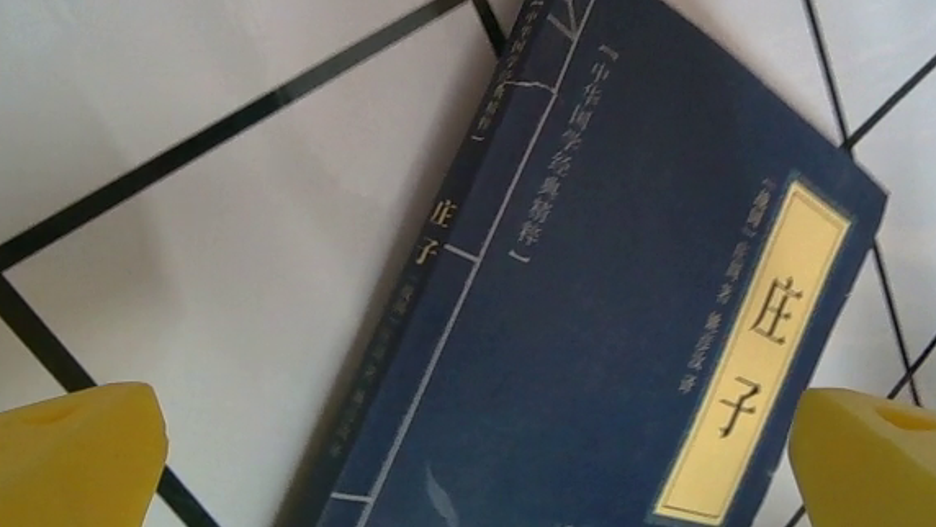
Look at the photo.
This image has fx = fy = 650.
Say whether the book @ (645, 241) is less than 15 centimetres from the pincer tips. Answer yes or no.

yes

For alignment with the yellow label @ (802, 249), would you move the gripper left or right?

right

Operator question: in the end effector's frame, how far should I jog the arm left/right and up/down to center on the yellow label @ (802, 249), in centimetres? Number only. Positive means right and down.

[8.8, 2.2]

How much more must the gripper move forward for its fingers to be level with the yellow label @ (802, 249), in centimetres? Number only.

7.9

